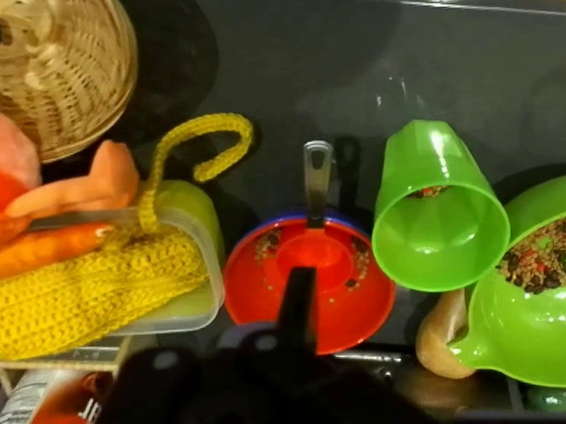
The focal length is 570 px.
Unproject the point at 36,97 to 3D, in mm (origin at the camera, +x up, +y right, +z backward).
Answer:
(78, -166, -423)

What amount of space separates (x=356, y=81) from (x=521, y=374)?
276 millimetres

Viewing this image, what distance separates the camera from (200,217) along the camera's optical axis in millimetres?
430

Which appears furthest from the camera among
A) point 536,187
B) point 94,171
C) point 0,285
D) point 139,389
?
point 0,285

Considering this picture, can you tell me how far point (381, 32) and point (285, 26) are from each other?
6.6cm

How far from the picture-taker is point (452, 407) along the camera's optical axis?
494 millimetres

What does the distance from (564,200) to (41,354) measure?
15.39 inches

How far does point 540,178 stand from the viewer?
0.435m

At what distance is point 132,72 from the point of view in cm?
35.2

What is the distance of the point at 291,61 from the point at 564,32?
0.192m

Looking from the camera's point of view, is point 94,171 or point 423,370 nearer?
point 94,171

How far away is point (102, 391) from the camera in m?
0.488

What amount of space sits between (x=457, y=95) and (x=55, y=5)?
0.276m

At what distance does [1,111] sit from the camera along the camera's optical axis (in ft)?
1.393

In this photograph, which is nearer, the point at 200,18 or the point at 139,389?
the point at 139,389

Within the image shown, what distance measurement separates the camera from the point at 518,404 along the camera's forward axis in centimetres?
50.1

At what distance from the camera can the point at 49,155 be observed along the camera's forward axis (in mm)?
400

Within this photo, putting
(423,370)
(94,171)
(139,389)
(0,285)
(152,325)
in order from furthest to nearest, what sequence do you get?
(423,370), (152,325), (0,285), (94,171), (139,389)

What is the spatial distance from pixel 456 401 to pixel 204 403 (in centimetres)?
44.6

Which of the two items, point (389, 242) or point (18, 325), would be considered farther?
point (18, 325)

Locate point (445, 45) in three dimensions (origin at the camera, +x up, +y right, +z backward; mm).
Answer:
(117, 114, -389)

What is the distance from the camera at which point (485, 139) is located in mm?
423

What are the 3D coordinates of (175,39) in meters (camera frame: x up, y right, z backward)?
(0.120, -0.073, -0.413)
